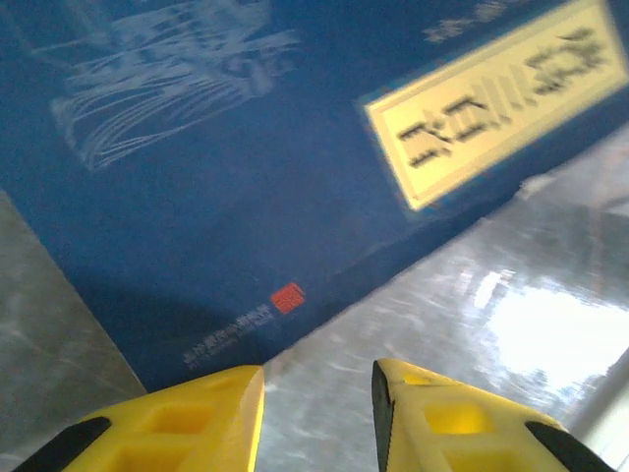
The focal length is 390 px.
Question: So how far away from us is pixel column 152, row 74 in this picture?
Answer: 8.4 centimetres

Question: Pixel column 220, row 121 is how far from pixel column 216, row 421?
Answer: 6.3 centimetres

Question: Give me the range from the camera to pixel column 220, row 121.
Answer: 8.9 centimetres

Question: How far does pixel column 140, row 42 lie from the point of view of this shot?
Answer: 8.3 centimetres

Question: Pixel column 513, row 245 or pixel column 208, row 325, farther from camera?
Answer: pixel column 513, row 245

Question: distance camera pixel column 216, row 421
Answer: 6.5 centimetres

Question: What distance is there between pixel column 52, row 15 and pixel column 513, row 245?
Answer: 14.8 centimetres

